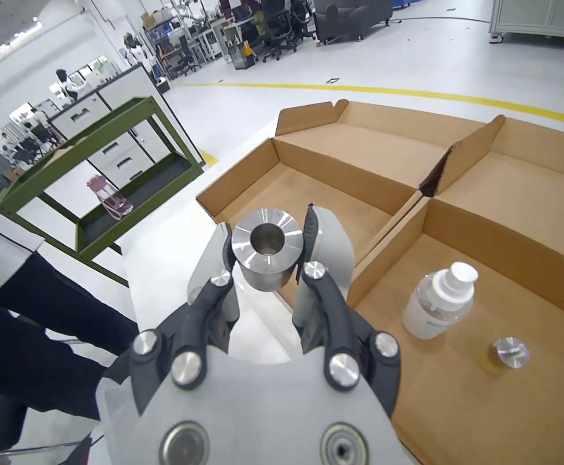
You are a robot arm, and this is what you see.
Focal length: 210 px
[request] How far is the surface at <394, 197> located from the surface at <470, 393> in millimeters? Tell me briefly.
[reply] Best guess: 228 mm.
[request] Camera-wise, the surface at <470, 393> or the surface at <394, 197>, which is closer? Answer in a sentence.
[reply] The closer one is the surface at <470, 393>.
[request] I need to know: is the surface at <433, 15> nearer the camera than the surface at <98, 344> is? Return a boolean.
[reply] False
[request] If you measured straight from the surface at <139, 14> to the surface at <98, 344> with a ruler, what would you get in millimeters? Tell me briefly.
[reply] ~6868 mm
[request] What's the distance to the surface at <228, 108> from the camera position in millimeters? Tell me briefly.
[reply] Approximately 2970 mm.
